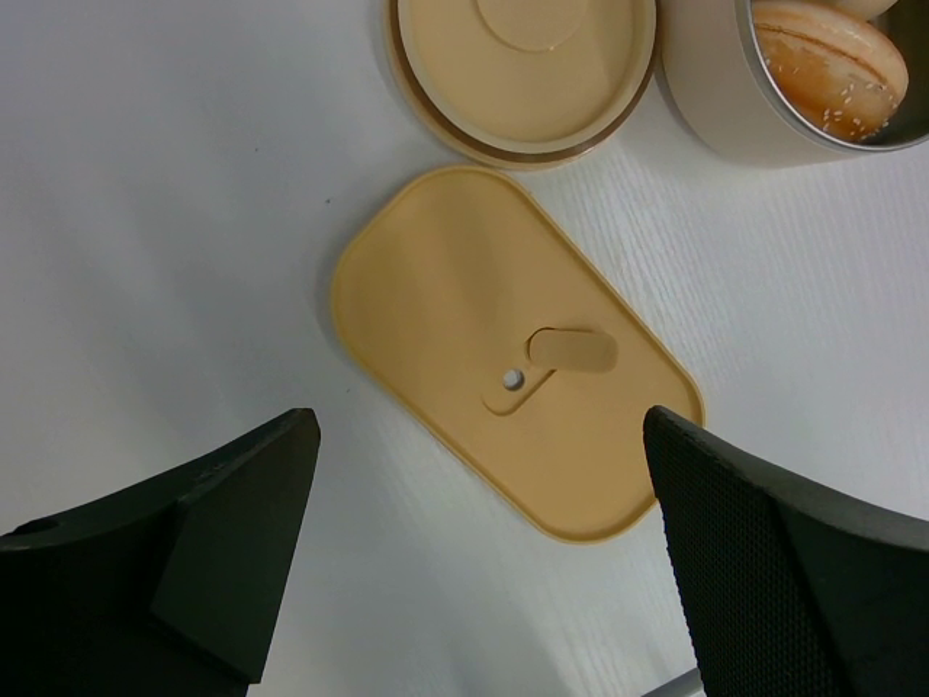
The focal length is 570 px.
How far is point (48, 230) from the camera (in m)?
0.221
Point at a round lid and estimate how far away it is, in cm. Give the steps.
Pixel: (524, 83)
Edge pixels: (401, 83), (645, 83)
Span in the image = 645 - 401 = 244 px
Real span ≈ 10.1 cm
Depth = focal length · real span / span in the image = 570 · 10.1 / 244 = 23.6 cm
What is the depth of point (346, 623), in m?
0.271
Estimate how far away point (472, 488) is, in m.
0.269
